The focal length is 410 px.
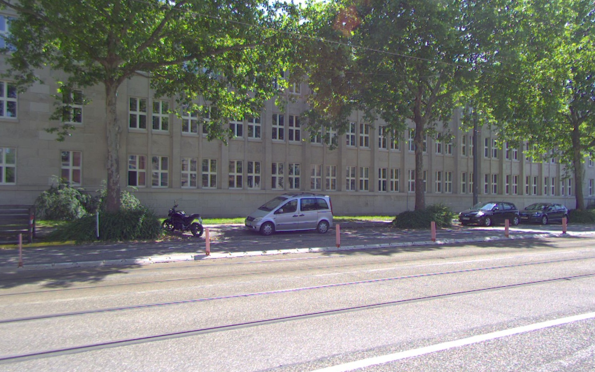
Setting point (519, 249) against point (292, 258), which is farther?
point (519, 249)

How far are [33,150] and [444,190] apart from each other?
1281 inches

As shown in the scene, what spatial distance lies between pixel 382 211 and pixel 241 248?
2307 cm

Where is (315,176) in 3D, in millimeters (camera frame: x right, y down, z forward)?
(1429, -681, 32672)

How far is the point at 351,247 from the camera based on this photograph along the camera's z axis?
37.7 feet

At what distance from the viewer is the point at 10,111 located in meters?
21.9

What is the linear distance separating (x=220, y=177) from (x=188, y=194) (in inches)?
99.0

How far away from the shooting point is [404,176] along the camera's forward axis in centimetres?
3590

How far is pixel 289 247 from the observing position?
1137 centimetres

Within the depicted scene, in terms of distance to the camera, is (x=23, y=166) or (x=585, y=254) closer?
(x=585, y=254)

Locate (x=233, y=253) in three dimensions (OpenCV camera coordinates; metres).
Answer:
(-1.57, 1.58, 9.87)

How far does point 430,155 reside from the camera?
37.6 m

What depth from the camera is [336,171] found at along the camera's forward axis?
3266 centimetres

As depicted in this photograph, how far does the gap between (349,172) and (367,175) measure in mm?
2909

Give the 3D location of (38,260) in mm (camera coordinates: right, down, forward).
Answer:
(-5469, 1506, 8379)

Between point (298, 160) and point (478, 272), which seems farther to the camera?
point (298, 160)

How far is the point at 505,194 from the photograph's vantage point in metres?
42.7

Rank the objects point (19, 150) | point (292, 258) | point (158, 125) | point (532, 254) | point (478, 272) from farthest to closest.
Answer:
point (158, 125), point (19, 150), point (532, 254), point (292, 258), point (478, 272)

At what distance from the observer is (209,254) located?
9.81 meters

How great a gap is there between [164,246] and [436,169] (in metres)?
34.5

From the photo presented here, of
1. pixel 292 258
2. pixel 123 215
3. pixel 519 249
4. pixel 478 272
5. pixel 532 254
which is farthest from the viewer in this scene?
pixel 123 215

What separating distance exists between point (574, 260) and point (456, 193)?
3044cm

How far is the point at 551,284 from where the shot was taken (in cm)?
696
